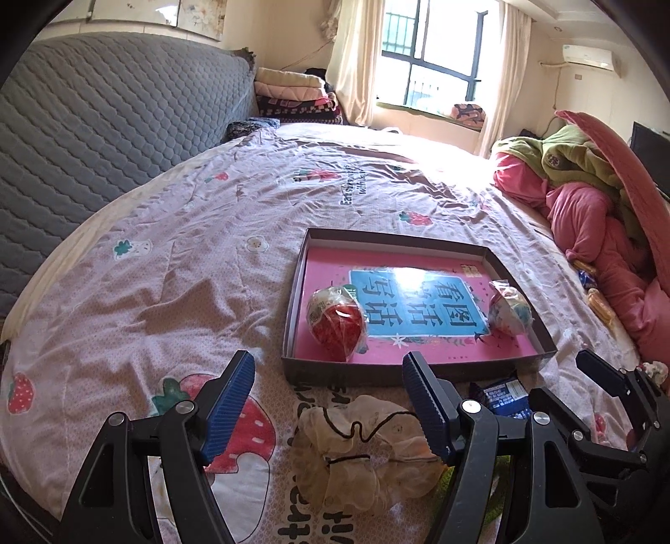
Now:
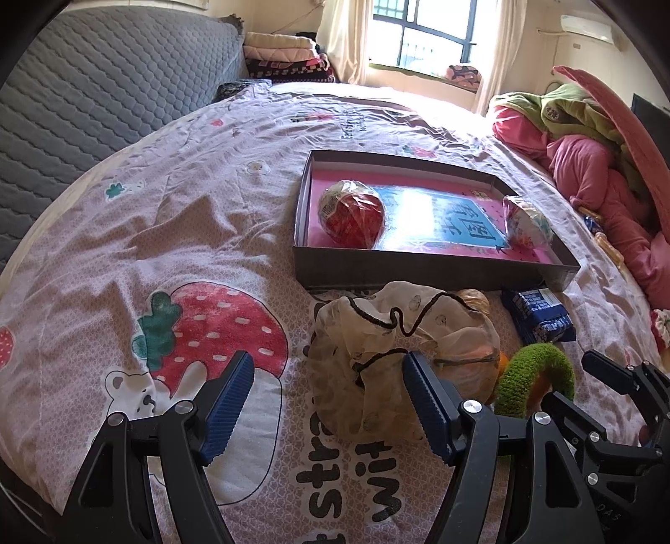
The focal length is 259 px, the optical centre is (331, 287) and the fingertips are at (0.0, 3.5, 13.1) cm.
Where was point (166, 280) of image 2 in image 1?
[174, 367]
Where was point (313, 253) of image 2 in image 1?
[298, 362]
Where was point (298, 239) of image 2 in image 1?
[286, 347]
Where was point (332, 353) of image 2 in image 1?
[309, 446]
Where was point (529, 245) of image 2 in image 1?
[508, 332]
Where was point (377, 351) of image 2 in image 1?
[339, 452]
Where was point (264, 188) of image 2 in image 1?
[261, 270]
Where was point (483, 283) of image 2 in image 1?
[453, 378]
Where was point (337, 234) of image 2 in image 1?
[320, 342]
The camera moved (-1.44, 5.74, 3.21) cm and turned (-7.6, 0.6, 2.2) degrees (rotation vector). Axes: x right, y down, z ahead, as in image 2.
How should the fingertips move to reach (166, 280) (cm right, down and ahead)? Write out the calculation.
Same point in image 1: (174, 367)
Lens distortion: too large to triangulate
Depth by eye ≈ 17.4 cm
Right of the camera ≈ -12.9 cm
Down from the camera ≈ -0.5 cm
From the fingertips = (right, down, depth) - fingertips = (-12.9, -0.5, 17.4) - (0.0, 3.5, 13.1) = (-12.9, -4.0, 4.3) cm
Between the fingers? no
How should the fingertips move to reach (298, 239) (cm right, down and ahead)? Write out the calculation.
Same point in image 1: (286, 347)
Lens distortion: small
With the camera's turn undone = (286, 347) rotated by (7.6, -0.6, -2.2) degrees = (286, 313)
Disparity in y = 313 - 239 = 74 px
Pixels from centre = 313 - 287 = 26 px
Depth = (focal length * move down - pixels from centre * move ahead) / disparity = (259 * 5.74 - 26 * 3.21) / 74 = (1486.66 - 83.46) / 74 = 1403.2 / 74 = 19.0 cm
Right of the camera = (x - centre x) * depth / focal length = (298 - 331) * 19.0 / 259 = -2.4 cm
Down from the camera = (y - centre y) * depth / focal length = (239 - 287) * 19.0 / 259 = -3.5 cm
From the fingertips = (right, down, depth) - fingertips = (-2.4, -3.5, 19.0) - (0.0, 3.5, 13.1) = (-2.4, -7.0, 5.9) cm
Between the fingers? no
